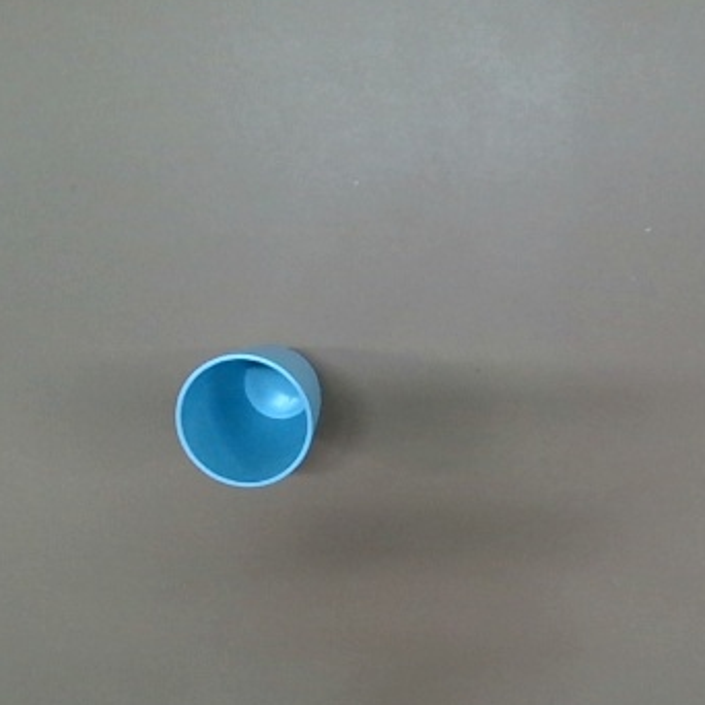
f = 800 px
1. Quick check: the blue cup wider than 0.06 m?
Yes
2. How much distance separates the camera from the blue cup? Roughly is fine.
0.54 m
